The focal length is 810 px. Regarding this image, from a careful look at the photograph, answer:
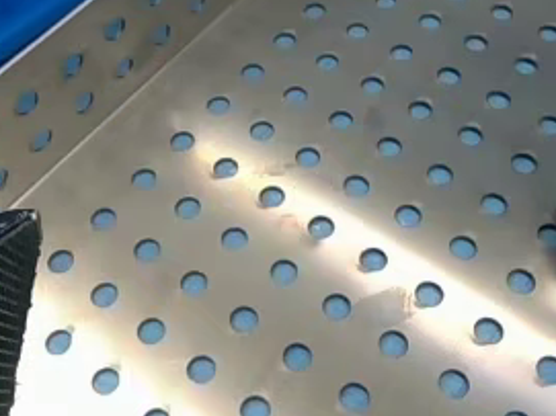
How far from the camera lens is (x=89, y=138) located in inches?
8.92

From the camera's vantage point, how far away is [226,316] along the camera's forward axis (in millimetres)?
200

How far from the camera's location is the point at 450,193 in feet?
0.722

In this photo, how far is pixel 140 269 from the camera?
20.6cm

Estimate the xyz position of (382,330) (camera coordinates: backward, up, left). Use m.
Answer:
(-0.198, -0.029, -0.024)

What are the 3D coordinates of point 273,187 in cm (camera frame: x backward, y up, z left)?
(-22.1, 0.6, 0.2)

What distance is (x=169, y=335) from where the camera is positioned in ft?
0.646

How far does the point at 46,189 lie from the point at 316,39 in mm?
94

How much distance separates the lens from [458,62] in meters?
0.246

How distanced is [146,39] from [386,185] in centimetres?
7.8

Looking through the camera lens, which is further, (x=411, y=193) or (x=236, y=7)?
(x=236, y=7)

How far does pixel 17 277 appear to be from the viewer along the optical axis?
0.093 metres

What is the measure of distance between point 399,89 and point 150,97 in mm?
73

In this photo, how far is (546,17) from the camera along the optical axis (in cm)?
25.6

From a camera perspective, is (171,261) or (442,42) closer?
(171,261)

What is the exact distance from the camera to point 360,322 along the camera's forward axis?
19.9 centimetres

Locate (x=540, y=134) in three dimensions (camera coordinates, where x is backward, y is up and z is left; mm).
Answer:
(-231, 21, -73)

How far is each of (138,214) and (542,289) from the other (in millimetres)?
103

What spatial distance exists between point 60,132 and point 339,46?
0.292 ft

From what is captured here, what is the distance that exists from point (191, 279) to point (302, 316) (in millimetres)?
29

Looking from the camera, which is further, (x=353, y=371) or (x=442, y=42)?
(x=442, y=42)
